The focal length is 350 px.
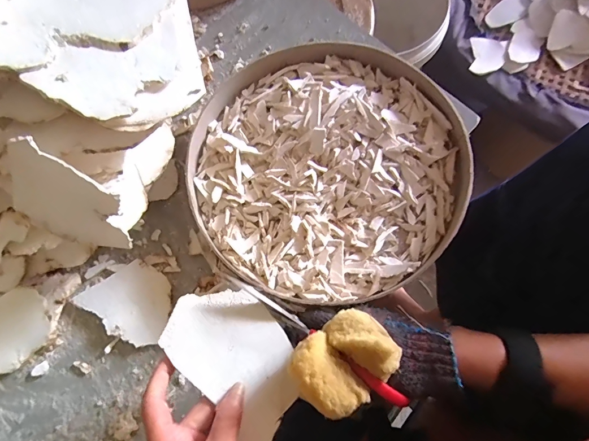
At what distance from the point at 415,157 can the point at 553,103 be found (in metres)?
0.48

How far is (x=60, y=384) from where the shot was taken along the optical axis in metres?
0.37

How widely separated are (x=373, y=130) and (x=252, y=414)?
30.9 cm

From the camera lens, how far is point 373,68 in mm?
439

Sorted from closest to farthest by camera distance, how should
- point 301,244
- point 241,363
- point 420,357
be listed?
point 420,357
point 241,363
point 301,244

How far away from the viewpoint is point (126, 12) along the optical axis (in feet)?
0.97

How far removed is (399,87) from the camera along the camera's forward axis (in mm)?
433

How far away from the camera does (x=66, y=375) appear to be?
374mm

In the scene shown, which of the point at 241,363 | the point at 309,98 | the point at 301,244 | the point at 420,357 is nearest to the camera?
the point at 420,357

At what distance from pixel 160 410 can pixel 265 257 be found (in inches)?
6.66

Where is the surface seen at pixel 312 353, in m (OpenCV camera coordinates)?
(0.013, 0.097, 0.255)

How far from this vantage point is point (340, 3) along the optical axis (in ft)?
1.66

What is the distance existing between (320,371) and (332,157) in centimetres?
23.8

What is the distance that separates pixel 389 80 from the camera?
0.44 m

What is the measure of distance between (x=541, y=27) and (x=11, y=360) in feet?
3.27

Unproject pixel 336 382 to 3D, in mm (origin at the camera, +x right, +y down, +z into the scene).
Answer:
(30, 116, 249)

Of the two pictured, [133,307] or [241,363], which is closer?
[241,363]

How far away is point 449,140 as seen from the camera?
0.41m

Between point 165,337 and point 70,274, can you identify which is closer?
point 165,337

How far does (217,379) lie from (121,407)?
0.15 m

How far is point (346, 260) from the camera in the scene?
1.248ft

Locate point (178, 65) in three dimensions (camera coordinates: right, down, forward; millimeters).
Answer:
(-99, -132, 302)
